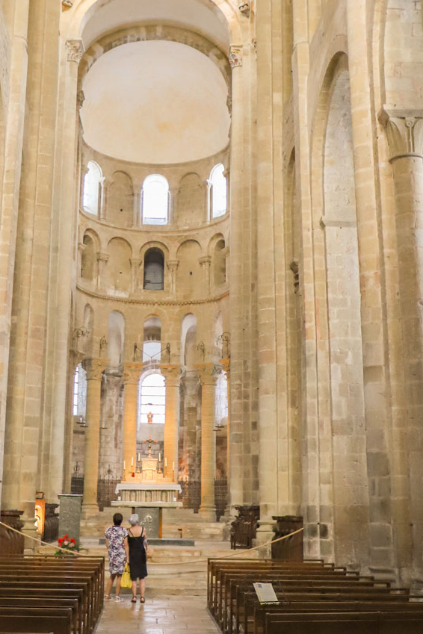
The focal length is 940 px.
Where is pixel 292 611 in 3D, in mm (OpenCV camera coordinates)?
(618, 2273, 7609)

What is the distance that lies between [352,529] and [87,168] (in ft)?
93.1

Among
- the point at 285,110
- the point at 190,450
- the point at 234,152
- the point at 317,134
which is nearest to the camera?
the point at 317,134

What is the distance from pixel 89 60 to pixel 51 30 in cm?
1403

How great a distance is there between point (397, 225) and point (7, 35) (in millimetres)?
8912

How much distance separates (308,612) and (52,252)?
20747 millimetres

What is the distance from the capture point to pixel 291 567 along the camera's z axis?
41.2ft

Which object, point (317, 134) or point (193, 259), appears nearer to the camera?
point (317, 134)

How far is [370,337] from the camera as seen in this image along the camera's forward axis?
45.7ft

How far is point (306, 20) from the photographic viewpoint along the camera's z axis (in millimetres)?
19244

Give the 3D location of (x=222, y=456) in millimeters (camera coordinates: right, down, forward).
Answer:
(396, 5533, 38451)

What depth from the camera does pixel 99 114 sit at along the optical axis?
41.9 metres

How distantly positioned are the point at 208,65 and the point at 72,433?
16877mm

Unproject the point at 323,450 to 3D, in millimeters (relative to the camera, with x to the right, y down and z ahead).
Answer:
(2041, 2417, 17703)

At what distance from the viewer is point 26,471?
20.2 m

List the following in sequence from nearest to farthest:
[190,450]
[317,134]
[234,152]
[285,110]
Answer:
[317,134] < [285,110] < [234,152] < [190,450]

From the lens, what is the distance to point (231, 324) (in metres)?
30.7

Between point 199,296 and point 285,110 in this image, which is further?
point 199,296

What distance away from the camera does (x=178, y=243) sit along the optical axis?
138 feet

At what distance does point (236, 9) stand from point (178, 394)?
54.2ft

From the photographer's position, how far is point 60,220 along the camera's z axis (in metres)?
28.4

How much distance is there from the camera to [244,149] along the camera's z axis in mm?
29434

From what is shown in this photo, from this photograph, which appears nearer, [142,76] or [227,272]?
[227,272]
